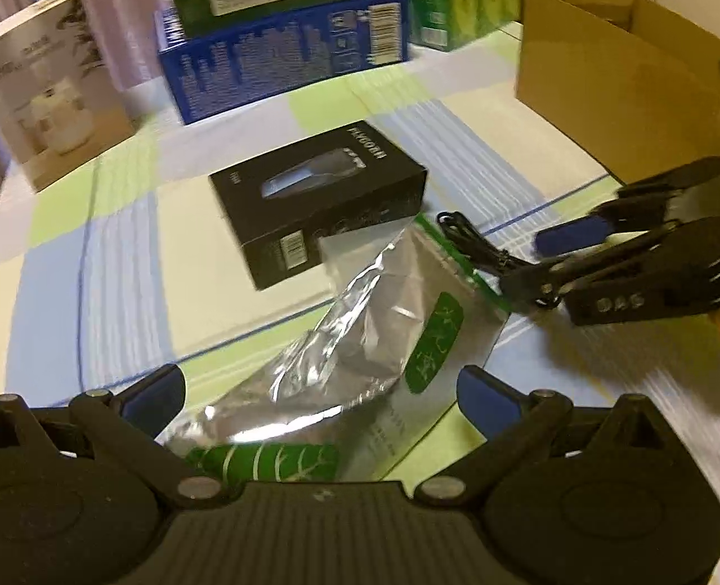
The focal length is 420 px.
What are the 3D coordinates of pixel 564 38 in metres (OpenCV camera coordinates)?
(0.189, -0.220, 0.288)

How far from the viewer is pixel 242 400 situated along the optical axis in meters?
0.178

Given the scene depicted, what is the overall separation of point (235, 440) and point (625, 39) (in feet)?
1.210

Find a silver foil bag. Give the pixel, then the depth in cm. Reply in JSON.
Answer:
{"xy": [361, 326], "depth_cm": 20.1}

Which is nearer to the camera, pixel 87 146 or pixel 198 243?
pixel 198 243

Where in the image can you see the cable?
[472, 243]

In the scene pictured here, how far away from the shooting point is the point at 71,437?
0.247ft

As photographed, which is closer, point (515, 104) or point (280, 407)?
point (280, 407)

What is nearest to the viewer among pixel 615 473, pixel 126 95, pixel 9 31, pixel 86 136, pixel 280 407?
pixel 615 473

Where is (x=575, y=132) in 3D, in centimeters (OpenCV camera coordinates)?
(20.9, -14.8, 34.0)

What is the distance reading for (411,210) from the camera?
283 mm

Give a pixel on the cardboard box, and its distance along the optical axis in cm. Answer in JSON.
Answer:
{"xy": [613, 80], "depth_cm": 26.5}

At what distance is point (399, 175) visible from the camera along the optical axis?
259mm

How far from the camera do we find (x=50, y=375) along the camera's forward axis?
0.227 metres

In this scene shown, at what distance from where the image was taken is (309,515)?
0.184ft

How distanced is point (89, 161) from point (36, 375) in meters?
0.257

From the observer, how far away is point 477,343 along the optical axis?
218 millimetres

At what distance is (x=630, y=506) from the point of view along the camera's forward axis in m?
0.051

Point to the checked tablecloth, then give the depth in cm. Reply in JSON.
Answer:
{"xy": [119, 258], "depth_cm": 28.6}

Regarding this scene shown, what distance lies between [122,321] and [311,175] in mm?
164

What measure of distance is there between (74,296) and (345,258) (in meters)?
0.211
